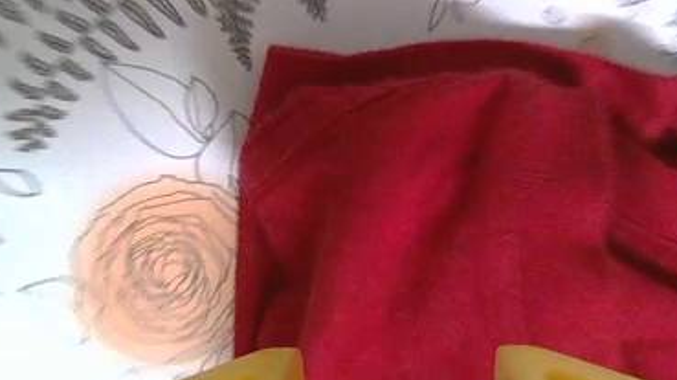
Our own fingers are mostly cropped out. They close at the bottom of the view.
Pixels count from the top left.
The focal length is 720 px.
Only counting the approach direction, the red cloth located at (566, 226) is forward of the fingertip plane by 48 millimetres.
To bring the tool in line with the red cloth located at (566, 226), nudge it right.
